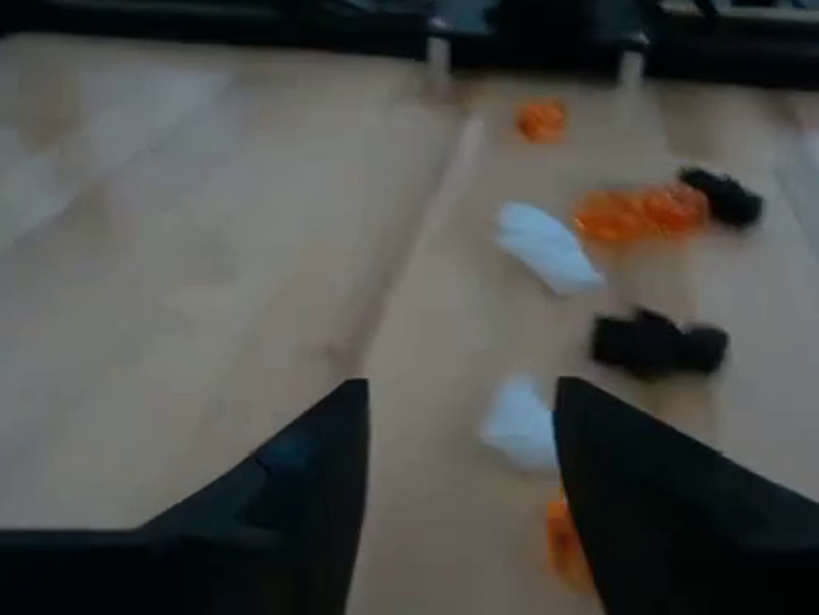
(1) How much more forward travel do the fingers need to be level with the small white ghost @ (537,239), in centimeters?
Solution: 11.4 cm
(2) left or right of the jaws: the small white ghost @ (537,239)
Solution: right
